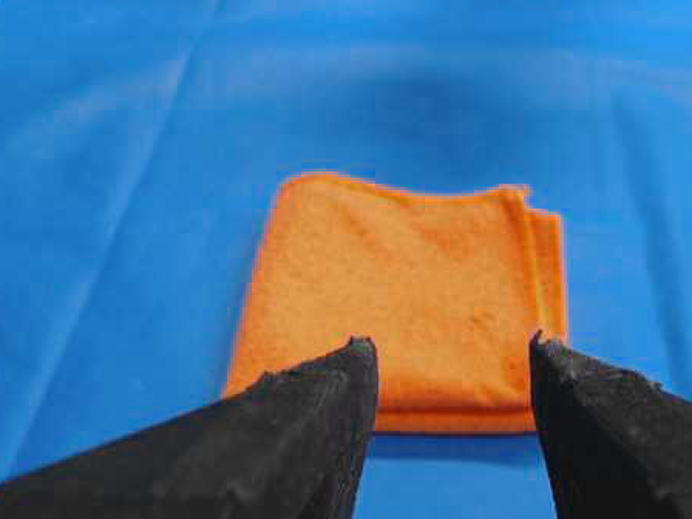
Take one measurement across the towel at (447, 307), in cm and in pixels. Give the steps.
Physical size ≈ 14.6 cm
Edge pixels: (248, 294), (565, 316)
Size in the image = √((565 − 248)² + (316 − 294)²) = 318 px
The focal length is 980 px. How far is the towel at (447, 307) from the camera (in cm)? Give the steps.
Depth = focal length × physical size / size in the image = 980 × 14.6 / 318 = 45.0 cm
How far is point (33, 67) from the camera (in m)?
0.633
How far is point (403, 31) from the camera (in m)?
0.676
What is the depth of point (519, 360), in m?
0.427
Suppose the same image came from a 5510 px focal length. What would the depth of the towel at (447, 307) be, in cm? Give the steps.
Depth = focal length × physical size / size in the image = 5510 × 14.6 / 318 = 253.0 cm
